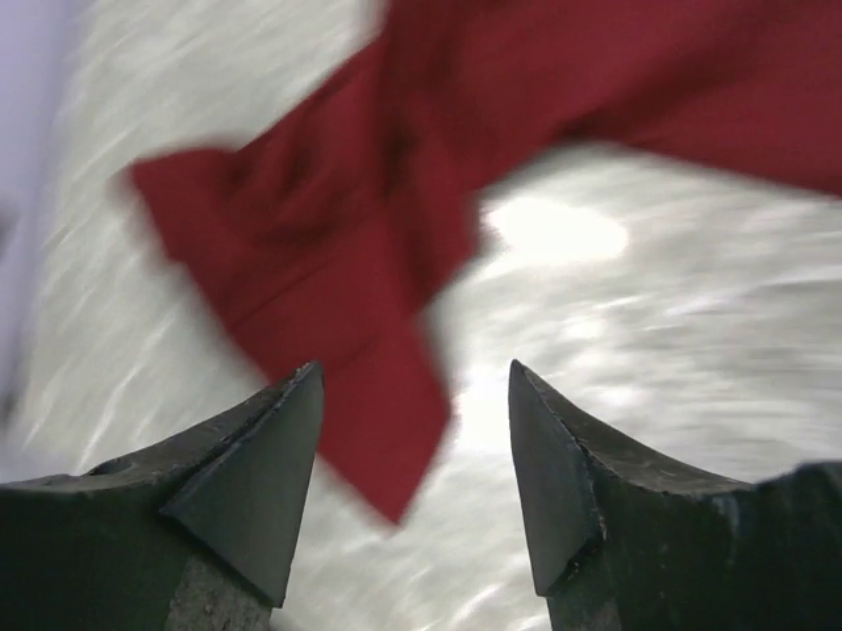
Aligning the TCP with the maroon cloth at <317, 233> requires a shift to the left.
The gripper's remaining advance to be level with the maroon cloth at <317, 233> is 18 centimeters.
